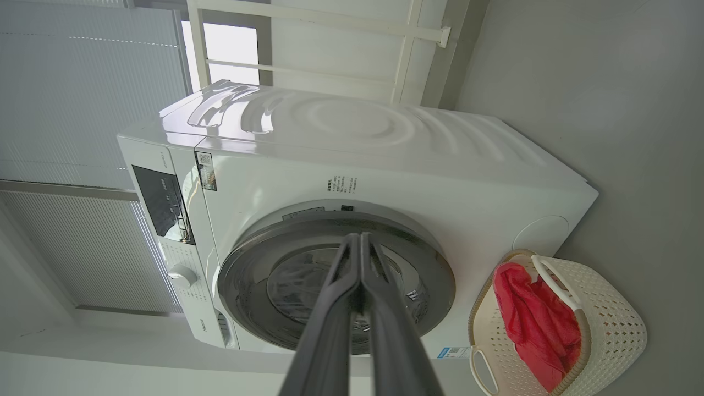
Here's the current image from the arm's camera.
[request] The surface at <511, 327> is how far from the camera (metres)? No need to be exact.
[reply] Depth: 0.47 metres.
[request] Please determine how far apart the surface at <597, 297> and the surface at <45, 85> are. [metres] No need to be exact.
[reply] Just about 2.15 metres.
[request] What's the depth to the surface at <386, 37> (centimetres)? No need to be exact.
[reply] Roughly 109 centimetres.
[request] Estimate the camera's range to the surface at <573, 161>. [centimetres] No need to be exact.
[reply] Approximately 53 centimetres.
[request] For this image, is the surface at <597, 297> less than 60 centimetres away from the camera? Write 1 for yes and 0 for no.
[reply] 1
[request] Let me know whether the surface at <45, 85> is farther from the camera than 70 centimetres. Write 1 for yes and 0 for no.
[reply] 1
